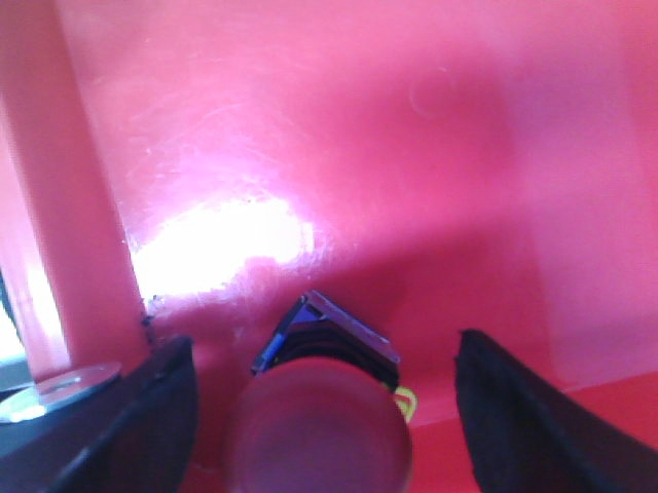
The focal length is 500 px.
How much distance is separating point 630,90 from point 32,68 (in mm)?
188

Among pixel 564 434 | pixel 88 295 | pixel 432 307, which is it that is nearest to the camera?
pixel 564 434

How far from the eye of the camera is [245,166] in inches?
6.67

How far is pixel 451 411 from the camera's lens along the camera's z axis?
0.17 metres

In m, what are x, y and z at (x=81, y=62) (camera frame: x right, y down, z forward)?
(-0.079, -0.056, 0.166)

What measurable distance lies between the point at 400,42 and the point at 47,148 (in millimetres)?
114

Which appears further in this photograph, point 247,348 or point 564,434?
point 247,348

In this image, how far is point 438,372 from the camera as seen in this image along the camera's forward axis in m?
0.17

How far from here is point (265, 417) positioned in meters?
0.10

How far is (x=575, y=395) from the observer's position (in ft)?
0.56

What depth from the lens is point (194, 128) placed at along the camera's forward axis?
16.9cm

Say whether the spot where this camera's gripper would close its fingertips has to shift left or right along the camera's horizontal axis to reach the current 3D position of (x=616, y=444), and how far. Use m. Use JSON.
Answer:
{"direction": "right", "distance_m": 0.038}

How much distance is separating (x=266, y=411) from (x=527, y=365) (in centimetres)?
11.2

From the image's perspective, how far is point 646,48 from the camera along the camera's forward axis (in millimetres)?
168

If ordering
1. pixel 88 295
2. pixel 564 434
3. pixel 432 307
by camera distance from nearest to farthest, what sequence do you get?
pixel 564 434 < pixel 88 295 < pixel 432 307

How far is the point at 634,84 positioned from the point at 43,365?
0.20 m

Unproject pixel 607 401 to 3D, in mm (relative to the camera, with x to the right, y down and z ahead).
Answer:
(91, 54, 165)

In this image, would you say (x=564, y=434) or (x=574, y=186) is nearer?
(x=564, y=434)

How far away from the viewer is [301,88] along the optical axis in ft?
0.55

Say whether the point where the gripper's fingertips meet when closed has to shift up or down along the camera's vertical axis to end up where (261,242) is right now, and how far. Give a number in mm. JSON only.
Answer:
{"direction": "up", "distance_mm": 29}

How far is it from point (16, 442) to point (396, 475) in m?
0.08

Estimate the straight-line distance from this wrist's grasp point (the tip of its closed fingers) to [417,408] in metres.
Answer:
0.07

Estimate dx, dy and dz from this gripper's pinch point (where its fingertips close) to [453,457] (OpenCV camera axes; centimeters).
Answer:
(3.7, 3.8, 4.3)

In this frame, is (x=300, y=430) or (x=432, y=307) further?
(x=432, y=307)

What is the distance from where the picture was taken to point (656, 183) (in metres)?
0.17

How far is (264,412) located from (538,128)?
0.13 m

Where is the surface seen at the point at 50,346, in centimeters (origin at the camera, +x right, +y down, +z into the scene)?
(-7.6, 3.1, 14.2)
